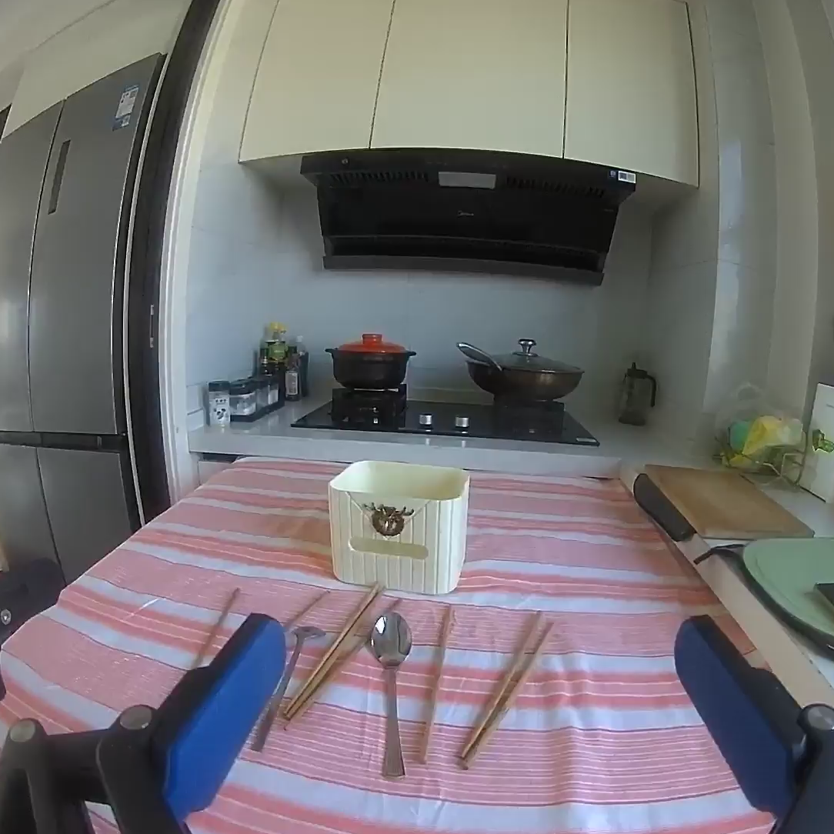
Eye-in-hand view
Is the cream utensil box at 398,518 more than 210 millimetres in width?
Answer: no
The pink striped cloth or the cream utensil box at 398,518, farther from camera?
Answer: the cream utensil box
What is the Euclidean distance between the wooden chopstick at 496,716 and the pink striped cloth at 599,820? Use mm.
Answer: approx. 136 millimetres
